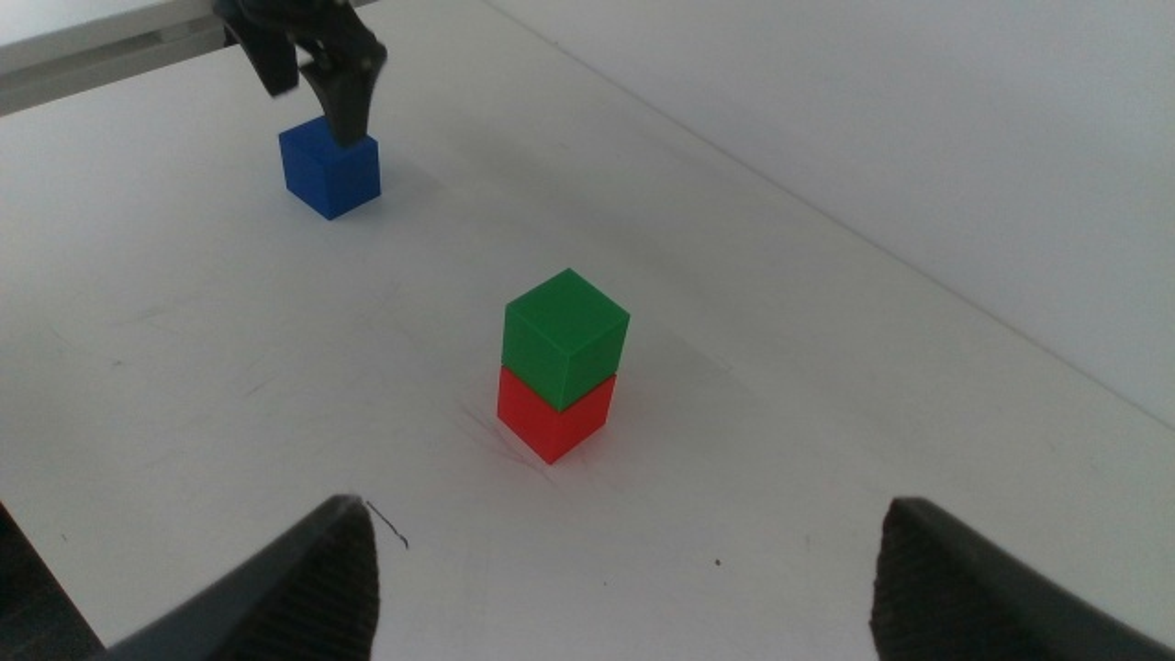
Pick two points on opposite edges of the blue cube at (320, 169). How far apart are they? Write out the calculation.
Actual size ≈ 7.0 cm
Endpoints: (284, 175), (377, 160)
Size in pixels = √((377 − 284)² + (175 − 160)²) = 94 px
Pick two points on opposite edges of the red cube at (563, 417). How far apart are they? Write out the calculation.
Actual size ≈ 6.7 cm
Endpoints: (498, 412), (604, 421)
Size in pixels = √((604 − 498)² + (421 − 412)²) = 106 px
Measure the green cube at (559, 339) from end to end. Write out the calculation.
Actual size ≈ 6.7 cm
Endpoints: (525, 380), (601, 293)
Size in pixels = √((601 − 525)² + (380 − 293)²) = 116 px
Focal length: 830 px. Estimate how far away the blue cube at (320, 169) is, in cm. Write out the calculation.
Depth = focal length × actual size ÷ size in pixels = 830 × 7.0 ÷ 94 = 61.8 cm
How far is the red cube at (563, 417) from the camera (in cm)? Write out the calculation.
Depth = focal length × actual size ÷ size in pixels = 830 × 6.7 ÷ 106 = 52.5 cm
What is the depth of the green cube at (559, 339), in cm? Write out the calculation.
Depth = focal length × actual size ÷ size in pixels = 830 × 6.7 ÷ 116 = 47.9 cm
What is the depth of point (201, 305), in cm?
55.6
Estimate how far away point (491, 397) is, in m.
0.538
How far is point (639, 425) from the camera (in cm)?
54.0
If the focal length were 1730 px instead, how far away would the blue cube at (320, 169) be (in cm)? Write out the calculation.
Depth = focal length × actual size ÷ size in pixels = 1730 × 7.0 ÷ 94 = 128.8 cm
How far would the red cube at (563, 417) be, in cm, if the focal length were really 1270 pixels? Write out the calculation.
Depth = focal length × actual size ÷ size in pixels = 1270 × 6.7 ÷ 106 = 80.3 cm
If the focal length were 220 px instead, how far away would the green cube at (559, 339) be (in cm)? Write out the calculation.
Depth = focal length × actual size ÷ size in pixels = 220 × 6.7 ÷ 116 = 12.7 cm
